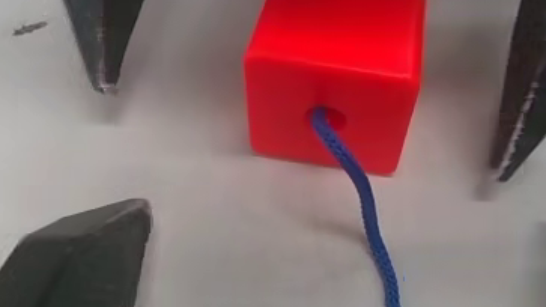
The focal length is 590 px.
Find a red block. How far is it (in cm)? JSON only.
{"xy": [339, 36], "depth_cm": 9.9}
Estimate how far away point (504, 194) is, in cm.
11.3
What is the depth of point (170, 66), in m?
0.13
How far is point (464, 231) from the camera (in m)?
0.11
